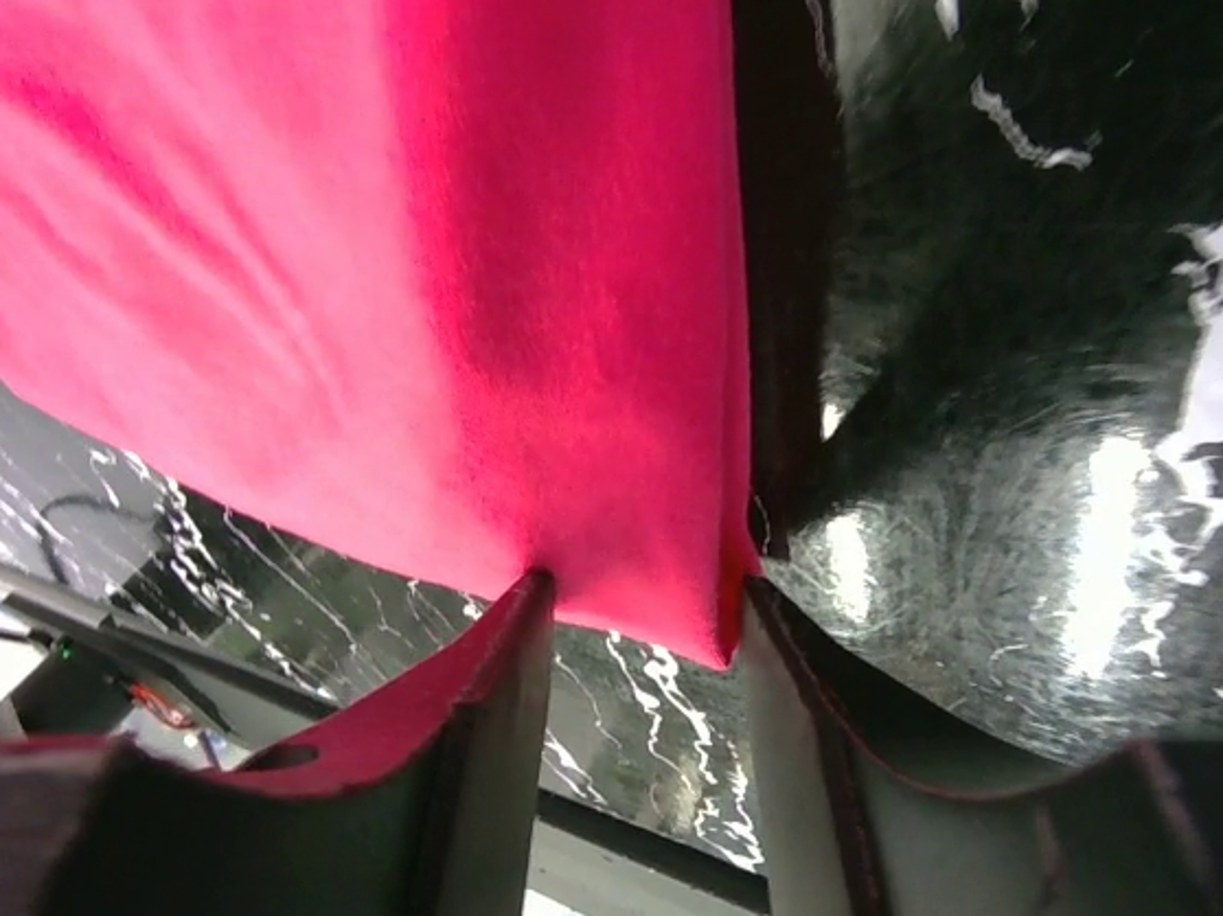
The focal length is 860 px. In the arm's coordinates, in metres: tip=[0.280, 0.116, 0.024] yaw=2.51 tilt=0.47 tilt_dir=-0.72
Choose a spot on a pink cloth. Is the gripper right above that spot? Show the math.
Pink cloth: at (353, 229)
Going straight down, the gripper lands at: (643, 590)
Gap right in the image ≈ -0.037 m
Gap up in the image ≈ 0.064 m
Image right, in the arm's axes = (cos(yaw), sin(yaw)) = (cos(2.51), sin(2.51)) = (-0.807, 0.590)
Image up, in the arm's axes = (-sin(yaw), cos(yaw)) = (-0.590, -0.807)
Move = gap right × image right + gap up × image up = -0.037 × (-0.807, 0.590) + 0.064 × (-0.590, -0.807) = (-0.008, -0.073) m
Goal = tip + move = (0.280, 0.116) + (-0.008, -0.073) = (0.272, 0.043) m
Length of the move = √((-0.008)² + (-0.073)²) = 0.073 m
Lined up (within 0.02 m)? 0.073 ≥ 0.02, so no
